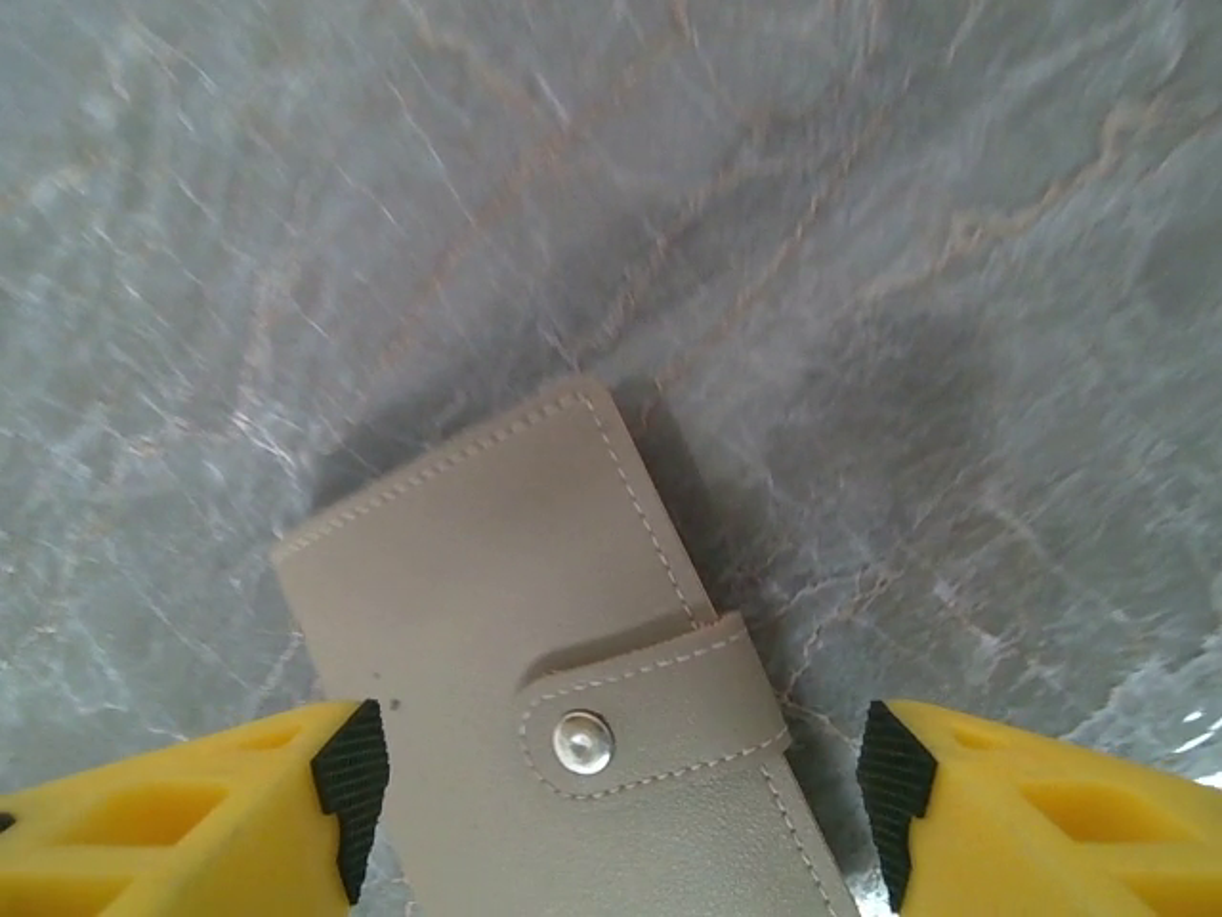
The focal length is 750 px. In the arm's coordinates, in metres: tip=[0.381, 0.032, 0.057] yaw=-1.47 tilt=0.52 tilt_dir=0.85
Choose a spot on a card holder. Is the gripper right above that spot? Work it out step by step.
Card holder: at (587, 736)
Spot straight below the gripper: (675, 670)
Offset right in the image ~ -0.013 m
Offset up in the image ~ -0.011 m
Image right, in the arm's axes = (cos(yaw), sin(yaw)) = (cos(-1.47), sin(-1.47)) = (0.101, -0.995)
Image up, in the arm's axes = (-sin(yaw), cos(yaw)) = (0.995, 0.101)
Move = offset right * image right + offset up * image up = -0.013 * (0.101, -0.995) + (-0.011) * (0.995, 0.101) = (-0.012, 0.012) m
Target = tip + move = (0.381, 0.032) + (-0.012, 0.012) = (0.369, 0.044) m
Distance to move = sqrt((-0.012)**2 + 0.012**2) = 0.017 m
Lined up (within 0.02 m)? 0.017 < 0.02, so yes
